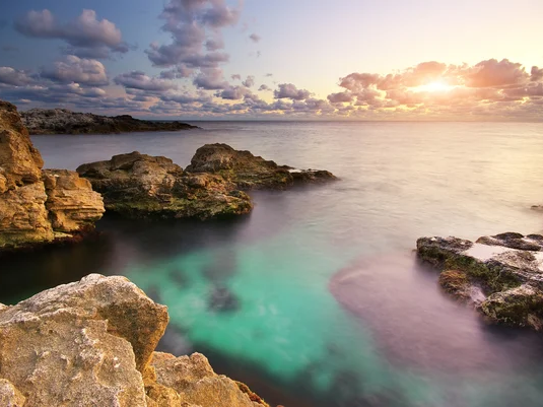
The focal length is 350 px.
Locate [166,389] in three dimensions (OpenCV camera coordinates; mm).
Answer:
(-1151, 2050, 3905)

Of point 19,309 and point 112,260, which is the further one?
point 112,260

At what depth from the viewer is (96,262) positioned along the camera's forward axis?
561 inches

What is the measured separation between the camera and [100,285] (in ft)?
13.7

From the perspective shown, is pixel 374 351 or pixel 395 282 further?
pixel 395 282

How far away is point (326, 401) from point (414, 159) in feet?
137

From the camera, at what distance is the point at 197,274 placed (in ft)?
43.7

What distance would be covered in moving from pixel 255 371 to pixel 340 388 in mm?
2021

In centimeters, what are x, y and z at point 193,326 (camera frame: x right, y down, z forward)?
(-224, 352, 1013)

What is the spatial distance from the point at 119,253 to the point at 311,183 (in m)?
16.1

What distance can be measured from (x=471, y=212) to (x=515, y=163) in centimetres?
2650

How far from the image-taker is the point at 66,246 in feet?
49.3

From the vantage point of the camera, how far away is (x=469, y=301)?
10.3 meters

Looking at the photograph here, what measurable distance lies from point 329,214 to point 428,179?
1532 cm

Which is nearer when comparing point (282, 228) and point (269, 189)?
point (282, 228)

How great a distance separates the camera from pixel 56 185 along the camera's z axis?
14.6 meters

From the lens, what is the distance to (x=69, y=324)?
12.2 feet

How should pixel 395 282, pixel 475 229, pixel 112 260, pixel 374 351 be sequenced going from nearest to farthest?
pixel 374 351
pixel 395 282
pixel 112 260
pixel 475 229

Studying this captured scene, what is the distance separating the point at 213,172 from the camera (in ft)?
80.6

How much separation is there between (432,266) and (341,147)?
48.2 m

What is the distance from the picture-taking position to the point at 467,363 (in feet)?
27.2

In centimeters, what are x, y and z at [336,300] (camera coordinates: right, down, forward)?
(211, 316, 1129)

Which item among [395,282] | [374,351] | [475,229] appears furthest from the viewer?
[475,229]
